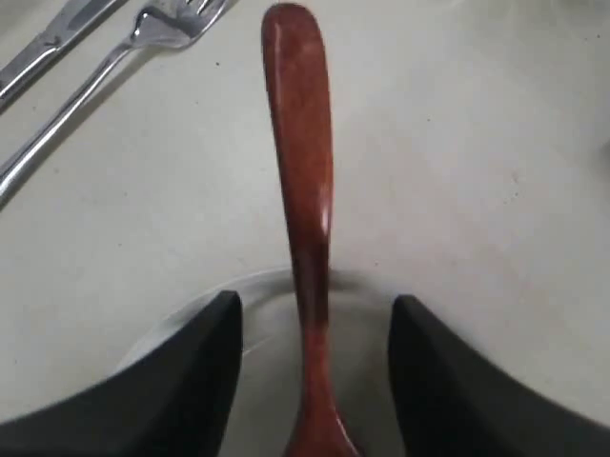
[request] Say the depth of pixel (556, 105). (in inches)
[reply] 7.5 inches.
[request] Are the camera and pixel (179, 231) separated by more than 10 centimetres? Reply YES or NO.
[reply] YES.
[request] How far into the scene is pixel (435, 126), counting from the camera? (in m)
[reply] 0.191 metres.
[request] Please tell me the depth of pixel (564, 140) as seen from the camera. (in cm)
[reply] 19.0 centimetres.
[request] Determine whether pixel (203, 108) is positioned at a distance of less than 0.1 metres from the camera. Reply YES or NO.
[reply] NO.
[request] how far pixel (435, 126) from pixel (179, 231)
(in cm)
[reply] 11.1 centimetres.
